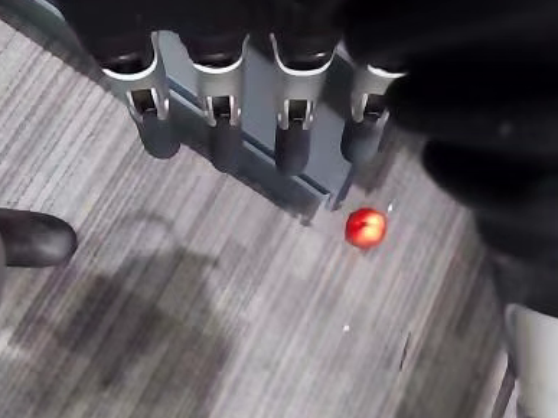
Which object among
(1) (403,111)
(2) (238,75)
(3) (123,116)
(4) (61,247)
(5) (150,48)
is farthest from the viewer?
(3) (123,116)

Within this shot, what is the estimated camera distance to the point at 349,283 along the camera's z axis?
69.7 cm

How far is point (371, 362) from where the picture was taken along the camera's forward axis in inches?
27.02

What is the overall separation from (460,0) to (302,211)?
63.2cm

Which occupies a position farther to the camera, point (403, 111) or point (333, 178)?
point (333, 178)

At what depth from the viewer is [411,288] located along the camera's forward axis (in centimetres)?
73.9

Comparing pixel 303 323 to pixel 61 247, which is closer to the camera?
pixel 61 247

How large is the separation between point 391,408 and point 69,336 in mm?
506

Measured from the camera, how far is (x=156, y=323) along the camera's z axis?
57.9cm

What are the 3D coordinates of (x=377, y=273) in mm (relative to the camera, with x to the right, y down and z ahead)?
(164, 107, 719)

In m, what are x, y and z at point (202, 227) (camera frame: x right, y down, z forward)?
(-0.109, 0.027, 0.626)

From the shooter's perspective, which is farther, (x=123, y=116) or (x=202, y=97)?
(x=123, y=116)

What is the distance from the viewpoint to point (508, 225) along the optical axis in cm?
7.4

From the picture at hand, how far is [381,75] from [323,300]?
0.58 meters

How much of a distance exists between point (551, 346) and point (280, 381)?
0.59 m

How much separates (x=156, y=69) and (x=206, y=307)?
0.52m

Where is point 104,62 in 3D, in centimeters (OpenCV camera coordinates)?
(-4.2, -3.5, 11.2)

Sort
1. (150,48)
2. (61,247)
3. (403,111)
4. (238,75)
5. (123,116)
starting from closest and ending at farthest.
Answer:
(403,111) → (150,48) → (238,75) → (61,247) → (123,116)

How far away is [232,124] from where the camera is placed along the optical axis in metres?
0.16

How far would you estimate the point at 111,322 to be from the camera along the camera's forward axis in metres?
0.56

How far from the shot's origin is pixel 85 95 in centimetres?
60.1

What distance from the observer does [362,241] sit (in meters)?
0.68

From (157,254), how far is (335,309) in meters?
0.29
